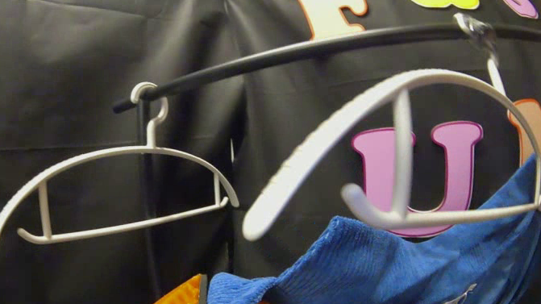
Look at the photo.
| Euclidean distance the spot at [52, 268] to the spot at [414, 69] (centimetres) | 85.4 |
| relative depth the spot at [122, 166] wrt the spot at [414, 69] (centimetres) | -10.4 |
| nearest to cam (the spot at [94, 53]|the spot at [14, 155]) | spot at [14, 155] |
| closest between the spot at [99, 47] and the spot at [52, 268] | spot at [52, 268] |
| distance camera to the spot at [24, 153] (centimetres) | 26.8 |
